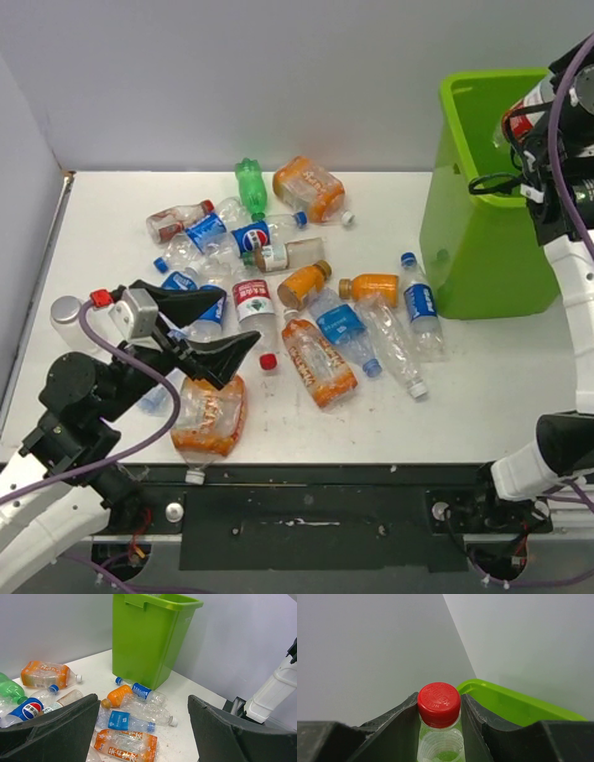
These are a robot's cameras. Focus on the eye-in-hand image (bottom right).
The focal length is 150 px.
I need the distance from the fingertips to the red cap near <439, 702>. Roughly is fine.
approx 4 cm

